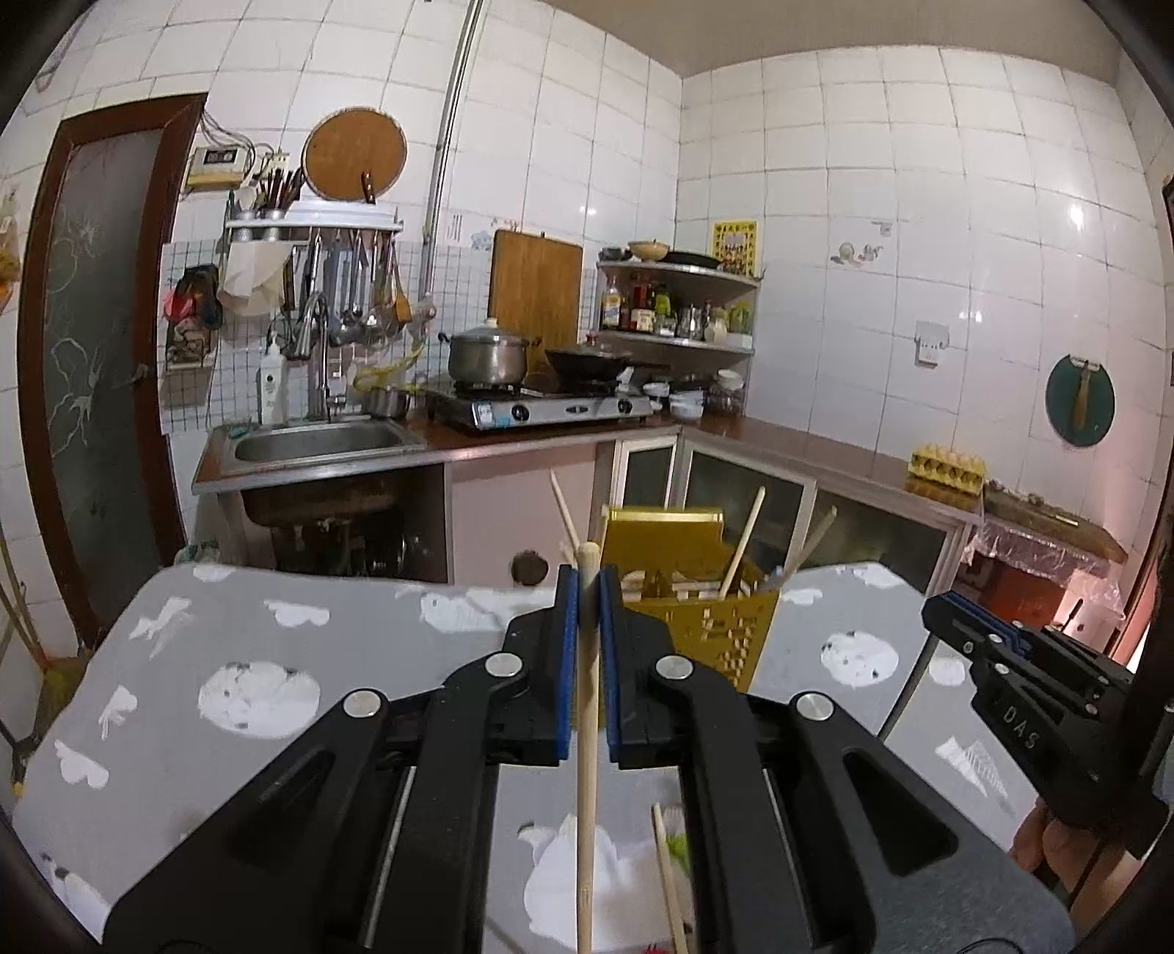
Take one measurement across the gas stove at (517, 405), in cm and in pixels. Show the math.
Physical span ~ 77.3 cm
Endpoints: (425, 407), (651, 403)
Apparent span = sqrt((651 - 425)**2 + (407 - 403)**2) = 226 px
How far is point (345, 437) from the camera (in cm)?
110.7
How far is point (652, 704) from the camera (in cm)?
6.7
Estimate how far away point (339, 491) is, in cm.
97.0
